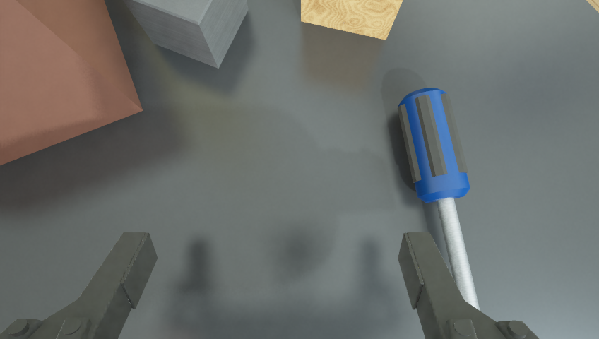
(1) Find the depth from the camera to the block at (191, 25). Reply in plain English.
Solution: The block at (191, 25) has a depth from the camera of 157 mm.
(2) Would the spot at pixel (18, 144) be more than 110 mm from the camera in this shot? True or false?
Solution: true
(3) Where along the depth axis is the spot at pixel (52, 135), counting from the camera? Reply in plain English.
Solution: Measured from the camera, the spot at pixel (52, 135) is 173 mm away.
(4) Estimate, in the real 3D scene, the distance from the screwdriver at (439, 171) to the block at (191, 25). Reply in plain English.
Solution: The screwdriver at (439, 171) and the block at (191, 25) are 129 mm apart.
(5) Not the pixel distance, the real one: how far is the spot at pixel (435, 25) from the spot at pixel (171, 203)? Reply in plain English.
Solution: The distance from the spot at pixel (435, 25) to the spot at pixel (171, 203) is 175 mm.
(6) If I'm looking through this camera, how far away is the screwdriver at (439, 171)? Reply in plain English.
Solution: The photo places the screwdriver at (439, 171) at a depth of 155 mm.
